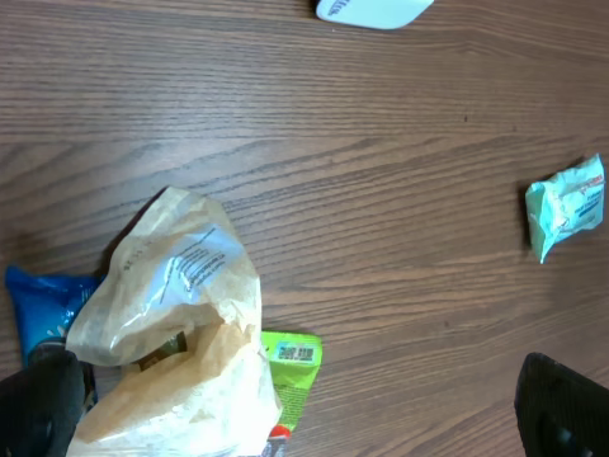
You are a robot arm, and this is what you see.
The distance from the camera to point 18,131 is 25.7cm.
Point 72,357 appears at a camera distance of 8.6cm.
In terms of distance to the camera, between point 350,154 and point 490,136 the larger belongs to point 490,136.
